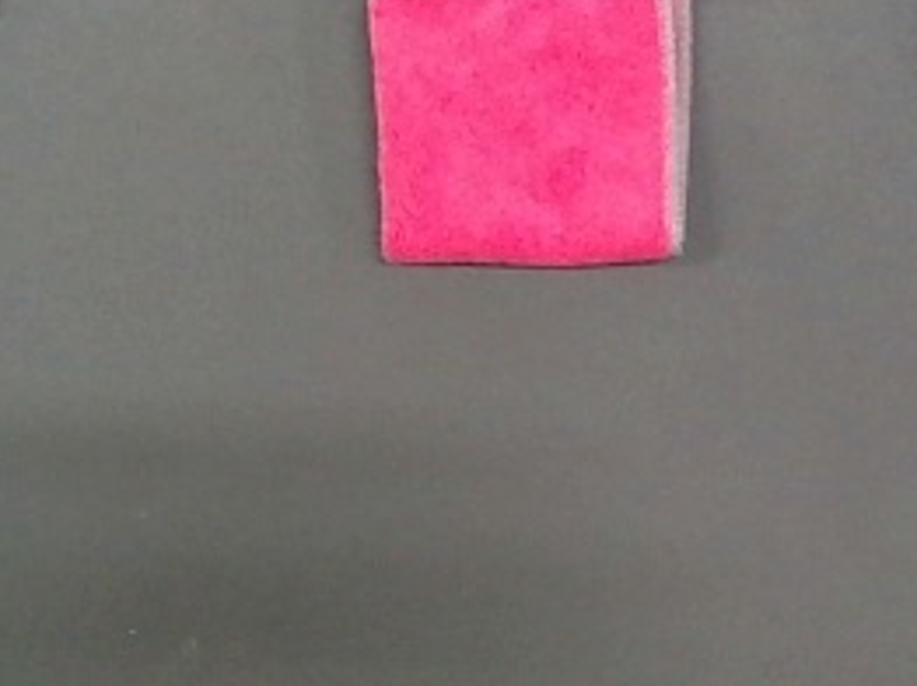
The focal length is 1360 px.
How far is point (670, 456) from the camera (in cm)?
56.6
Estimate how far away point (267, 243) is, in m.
0.555
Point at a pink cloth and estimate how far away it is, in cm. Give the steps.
Location: (526, 68)
Edges: (376, 108), (687, 108)
Size in pixels = 687 - 376 = 311 px
True size ≈ 12.2 cm
Depth = focal length · true size / size in pixels = 1360 · 12.2 / 311 = 53.4 cm
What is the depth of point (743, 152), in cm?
54.7
